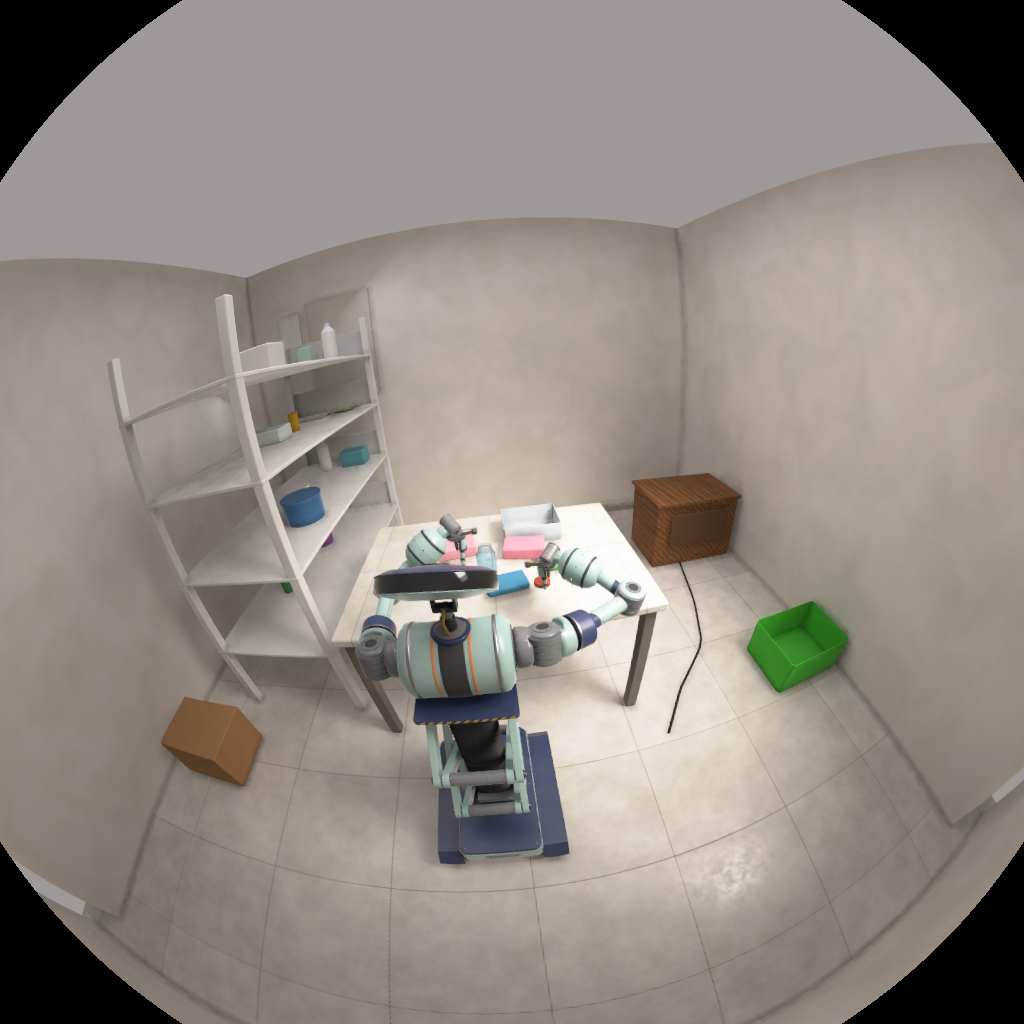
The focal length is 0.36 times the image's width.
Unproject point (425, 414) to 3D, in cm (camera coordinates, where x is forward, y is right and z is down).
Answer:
(328.7, -80.9, -91.2)

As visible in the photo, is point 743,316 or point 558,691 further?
point 743,316

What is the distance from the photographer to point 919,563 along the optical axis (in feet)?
3.30

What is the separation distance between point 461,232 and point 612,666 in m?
3.60

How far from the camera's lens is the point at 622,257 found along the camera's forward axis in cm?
276.1

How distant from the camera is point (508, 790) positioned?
3.900 feet

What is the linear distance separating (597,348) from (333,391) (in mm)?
2430

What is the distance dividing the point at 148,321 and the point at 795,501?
465.8 centimetres

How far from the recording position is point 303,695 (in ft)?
6.18

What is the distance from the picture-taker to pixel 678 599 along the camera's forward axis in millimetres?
2471

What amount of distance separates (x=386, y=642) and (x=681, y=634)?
1986 millimetres

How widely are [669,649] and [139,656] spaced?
3314 millimetres

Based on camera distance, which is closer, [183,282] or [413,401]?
[183,282]

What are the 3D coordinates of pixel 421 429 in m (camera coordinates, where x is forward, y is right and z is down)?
(3.345, -0.857, -0.781)

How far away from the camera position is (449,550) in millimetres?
1787

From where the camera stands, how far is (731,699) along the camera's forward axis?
64.04 inches

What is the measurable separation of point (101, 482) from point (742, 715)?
3.83 metres

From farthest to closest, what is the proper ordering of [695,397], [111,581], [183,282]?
1. [695,397]
2. [183,282]
3. [111,581]

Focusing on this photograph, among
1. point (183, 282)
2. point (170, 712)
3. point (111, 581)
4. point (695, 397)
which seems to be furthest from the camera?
point (695, 397)

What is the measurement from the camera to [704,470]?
324.3cm

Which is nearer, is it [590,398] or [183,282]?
[183,282]

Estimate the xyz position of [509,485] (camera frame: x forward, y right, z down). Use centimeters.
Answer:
(367.4, -2.5, -26.6)

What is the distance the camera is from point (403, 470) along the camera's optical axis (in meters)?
3.50
